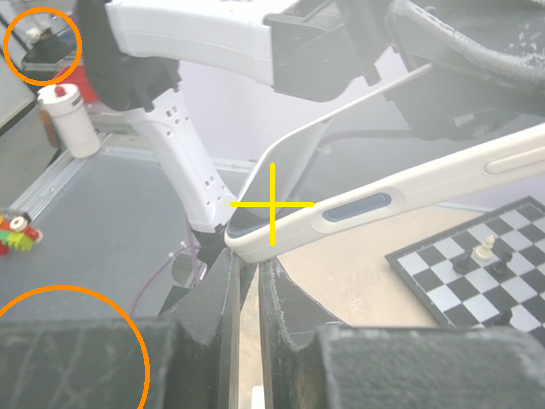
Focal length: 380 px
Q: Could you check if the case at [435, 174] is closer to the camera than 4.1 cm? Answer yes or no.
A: No
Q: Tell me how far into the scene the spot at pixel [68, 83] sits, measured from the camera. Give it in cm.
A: 119.7
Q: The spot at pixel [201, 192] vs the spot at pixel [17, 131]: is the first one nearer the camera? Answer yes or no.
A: Yes
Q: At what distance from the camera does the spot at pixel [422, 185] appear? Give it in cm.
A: 9.8
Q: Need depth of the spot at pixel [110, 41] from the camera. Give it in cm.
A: 36.2
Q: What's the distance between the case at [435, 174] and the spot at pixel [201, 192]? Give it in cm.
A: 42.4
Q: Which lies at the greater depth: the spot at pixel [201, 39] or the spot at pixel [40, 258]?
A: spot at pixel [40, 258]
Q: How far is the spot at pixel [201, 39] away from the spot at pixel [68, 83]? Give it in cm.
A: 109.7
